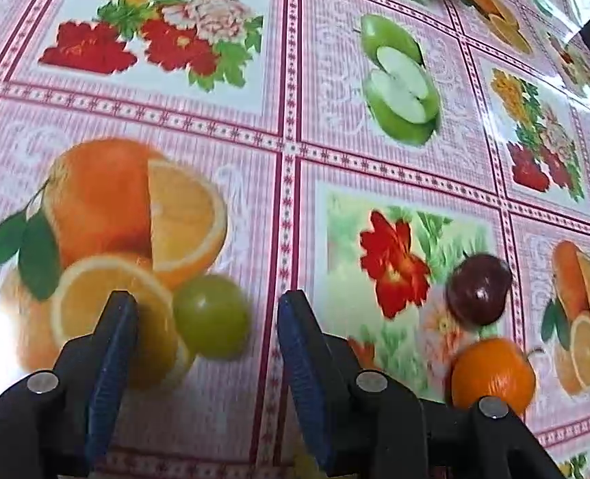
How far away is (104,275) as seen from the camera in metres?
0.123

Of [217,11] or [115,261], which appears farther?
[217,11]

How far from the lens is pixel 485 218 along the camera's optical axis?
19.7 cm

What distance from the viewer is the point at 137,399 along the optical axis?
0.115 meters

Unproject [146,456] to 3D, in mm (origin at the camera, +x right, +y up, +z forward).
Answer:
(-41, -67, 110)

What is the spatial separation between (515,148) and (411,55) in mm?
85

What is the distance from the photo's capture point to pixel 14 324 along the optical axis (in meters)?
0.107

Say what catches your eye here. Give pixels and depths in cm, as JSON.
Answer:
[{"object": "dark purple plum", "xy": [480, 288], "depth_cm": 15.5}, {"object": "small round green grape", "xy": [213, 315], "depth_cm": 12.8}, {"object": "small orange tangerine", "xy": [493, 375], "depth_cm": 13.4}, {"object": "glossy pink fruit-and-flower printed tablecloth", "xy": [296, 72], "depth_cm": 18.2}]

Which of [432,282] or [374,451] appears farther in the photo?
[432,282]

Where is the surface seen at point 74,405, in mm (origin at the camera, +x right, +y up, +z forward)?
(-39, -32, 66)

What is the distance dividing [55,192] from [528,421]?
22.6 cm

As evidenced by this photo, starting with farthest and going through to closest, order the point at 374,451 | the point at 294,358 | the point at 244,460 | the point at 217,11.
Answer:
the point at 217,11, the point at 244,460, the point at 294,358, the point at 374,451

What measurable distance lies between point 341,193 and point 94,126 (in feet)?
0.326

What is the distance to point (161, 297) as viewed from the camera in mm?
128

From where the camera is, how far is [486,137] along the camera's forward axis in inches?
8.66

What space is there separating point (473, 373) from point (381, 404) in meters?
0.081

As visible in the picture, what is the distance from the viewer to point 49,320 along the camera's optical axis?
11.2cm

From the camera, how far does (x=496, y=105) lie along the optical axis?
0.237 meters
